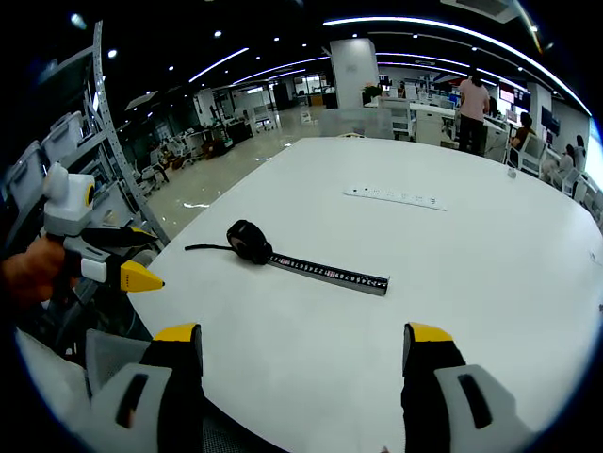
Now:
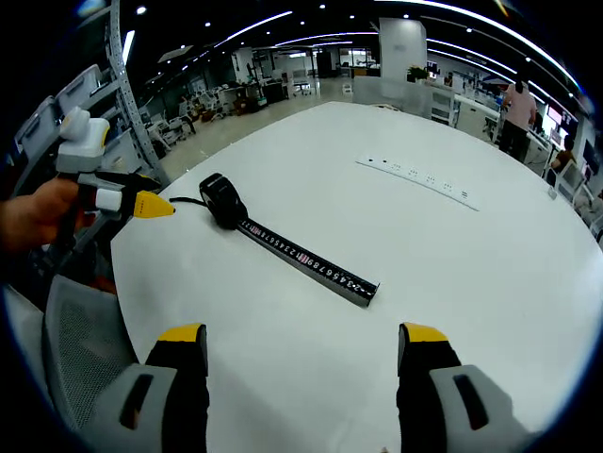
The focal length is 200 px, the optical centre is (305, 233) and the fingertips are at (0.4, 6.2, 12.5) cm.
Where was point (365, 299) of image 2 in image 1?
[382, 289]
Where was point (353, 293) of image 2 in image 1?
[374, 288]
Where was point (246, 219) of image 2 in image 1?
[272, 254]
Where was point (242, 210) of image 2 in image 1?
[268, 248]
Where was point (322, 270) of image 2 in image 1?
[347, 278]
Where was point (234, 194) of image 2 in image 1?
[261, 235]
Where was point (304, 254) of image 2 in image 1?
[330, 270]
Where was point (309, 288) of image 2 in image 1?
[340, 293]
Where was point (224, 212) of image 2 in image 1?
[253, 252]
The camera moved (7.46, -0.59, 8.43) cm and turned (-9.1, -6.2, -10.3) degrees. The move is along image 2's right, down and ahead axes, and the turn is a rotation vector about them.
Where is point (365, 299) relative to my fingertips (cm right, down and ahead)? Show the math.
In image 1: (382, 289)
Lens distortion: too large to triangulate
Estimated depth ≈ 20.5 cm
Right of the camera ≈ 6.6 cm
Down from the camera ≈ 7.3 cm
From the fingertips = (right, down, depth) - fingertips = (6.6, 7.3, 20.5) - (0.4, 6.2, 12.5) = (6.2, 1.1, 8.0) cm
Between the fingers? no
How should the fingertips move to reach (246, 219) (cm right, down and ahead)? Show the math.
In image 1: (272, 254)
Lens distortion: small
With the camera's turn undone = (272, 254) rotated by (9.1, 6.2, 10.3) degrees = (294, 218)
Disparity in x = 294 - 246 = 48 px
Pixels from centre = 294 - 305 = -11 px
Depth = (focal length × move right - pixels from centre × move ahead) / disparity = (200 × 7.46 - (-11) × 8.43) / 48 = (1492 - (-92.73)) / 48 = 1584.73 / 48 = 33.0 cm
Right of the camera ≈ -10.0 cm
Down from the camera ≈ -2.3 cm
From the fingertips = (right, down, depth) - fingertips = (-10.0, -2.3, 33.0) - (0.4, 6.2, 12.5) = (-10.4, -8.5, 20.5) cm
Between the fingers? no
